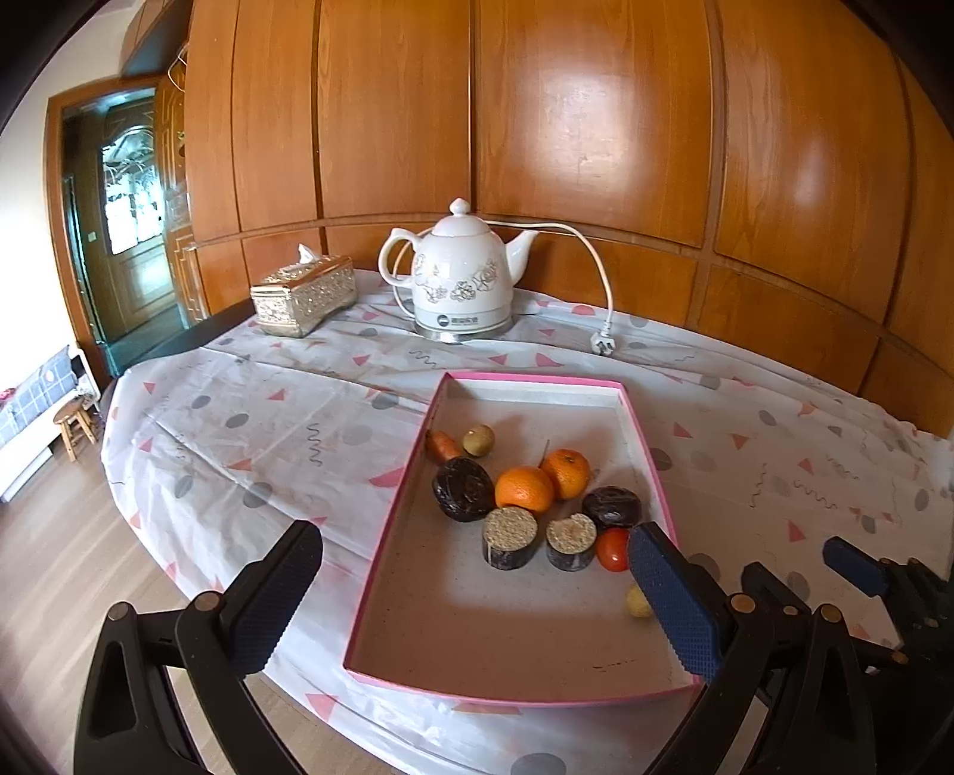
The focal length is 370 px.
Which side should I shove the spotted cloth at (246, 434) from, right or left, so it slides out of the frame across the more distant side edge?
Left
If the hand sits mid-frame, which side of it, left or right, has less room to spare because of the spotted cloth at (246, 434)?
Left
